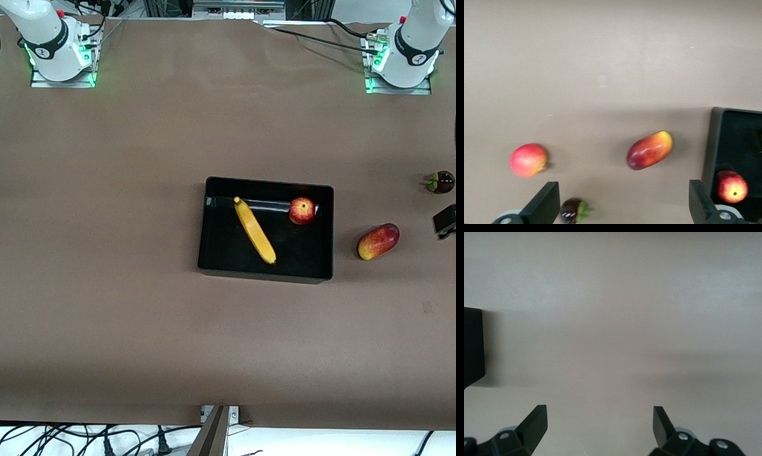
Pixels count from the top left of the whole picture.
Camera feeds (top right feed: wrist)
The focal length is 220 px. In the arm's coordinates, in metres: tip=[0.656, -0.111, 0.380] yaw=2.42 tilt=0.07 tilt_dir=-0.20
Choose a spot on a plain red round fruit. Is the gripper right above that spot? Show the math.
Plain red round fruit: at (527, 160)
Going straight down, the gripper lands at: (644, 108)
Error right in the picture ≈ -0.271 m
Error up in the picture ≈ -0.109 m
Picture right, in the arm's axes = (cos(yaw), sin(yaw)) = (cos(2.42), sin(2.42)) = (-0.751, 0.661)
Picture up, in the arm's axes = (-sin(yaw), cos(yaw)) = (-0.661, -0.751)
Move = error right * picture right + error up * picture up = -0.271 * (-0.751, 0.661) + (-0.109) * (-0.661, -0.751) = (0.276, -0.097) m
Target = tip + move = (0.656, -0.111) + (0.276, -0.097) = (0.932, -0.208) m
Length of the move = sqrt(0.276^2 + (-0.097)^2) = 0.293 m
Lined up (within 0.02 m)? 0.293 >= 0.02, so no
